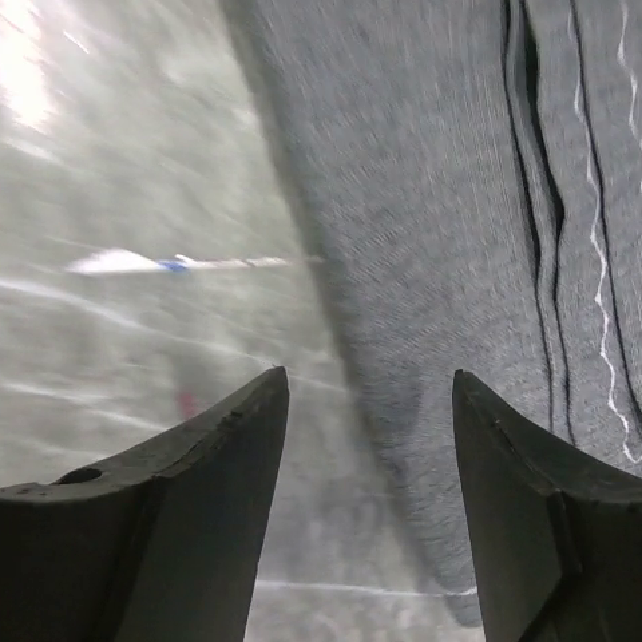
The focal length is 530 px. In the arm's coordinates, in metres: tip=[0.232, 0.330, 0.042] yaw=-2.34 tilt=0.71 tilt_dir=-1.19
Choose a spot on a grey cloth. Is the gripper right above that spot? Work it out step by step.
Grey cloth: at (523, 177)
Spot straight below the gripper: (340, 352)
Offset right in the picture ≈ 0.067 m
Offset up in the picture ≈ 0.058 m
Picture right, in the arm's axes = (cos(yaw), sin(yaw)) = (cos(-2.34), sin(-2.34)) = (-0.696, -0.718)
Picture up, in the arm's axes = (-sin(yaw), cos(yaw)) = (0.718, -0.696)
Move = offset right * picture right + offset up * picture up = 0.067 * (-0.696, -0.718) + 0.058 * (0.718, -0.696) = (-0.005, -0.088) m
Target = tip + move = (0.232, 0.330) + (-0.005, -0.088) = (0.227, 0.242) m
Length of the move = sqrt((-0.005)^2 + (-0.088)^2) = 0.088 m
Lined up (within 0.02 m)? 0.088 >= 0.02, so no
